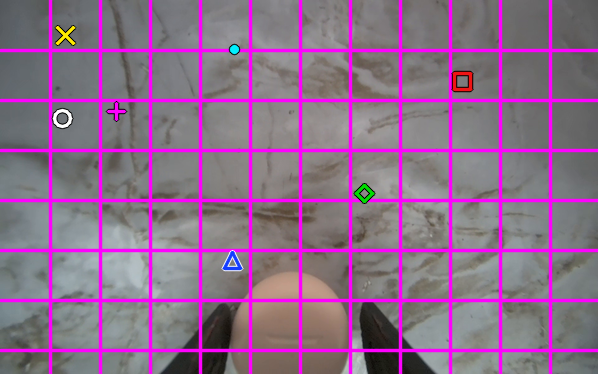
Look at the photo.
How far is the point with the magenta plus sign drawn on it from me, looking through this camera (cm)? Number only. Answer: 9.2
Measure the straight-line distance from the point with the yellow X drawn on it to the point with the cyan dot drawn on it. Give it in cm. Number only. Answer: 7.0
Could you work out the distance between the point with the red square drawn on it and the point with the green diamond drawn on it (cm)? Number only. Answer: 7.0
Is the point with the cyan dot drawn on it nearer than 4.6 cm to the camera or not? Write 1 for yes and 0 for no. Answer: 0
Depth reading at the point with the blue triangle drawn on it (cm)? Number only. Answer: 9.8
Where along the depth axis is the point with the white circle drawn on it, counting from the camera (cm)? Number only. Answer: 9.0
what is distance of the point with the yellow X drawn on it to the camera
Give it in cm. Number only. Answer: 8.9
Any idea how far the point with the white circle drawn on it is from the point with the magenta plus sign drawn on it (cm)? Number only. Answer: 2.3
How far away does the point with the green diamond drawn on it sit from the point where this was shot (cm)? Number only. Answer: 10.1
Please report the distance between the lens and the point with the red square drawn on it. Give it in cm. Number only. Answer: 10.3
